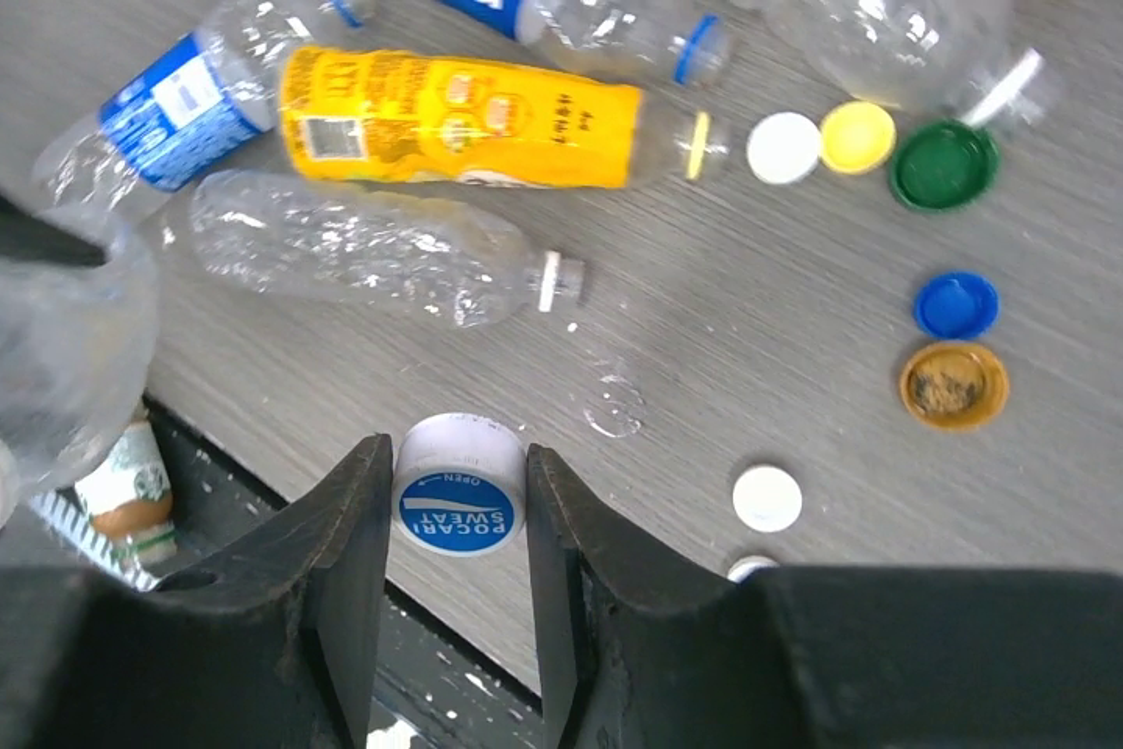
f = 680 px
Prompt: Putting the white cap at column 786, row 133 and the blue cap at column 956, row 305 in a lunchbox without changing their sideways order in the image, on which side does the blue cap at column 956, row 305 end up: left or right?
Response: right

Prompt: If a box is put right beside the white cap at column 786, row 133 on its right-hand side in the picture, is it horizontally closer to the yellow-labelled bottle at column 396, row 116 than the white cap at column 786, row 133 is?
Response: no

Prompt: If you number the objects in this photo along a horizontal line so that the blue cap at column 956, row 305 gets a larger number than the yellow-labelled bottle at column 396, row 116, do you start counting from the right or left?
Response: left

Prompt: Which would need the smaller protective sleeve, the yellow-labelled bottle at column 396, row 116 or the white cap at column 786, row 133?
Response: the white cap

Prompt: Would the blue cap at column 956, row 305 fit inside a box that only just holds the yellow-labelled bottle at column 396, row 116?
Response: yes

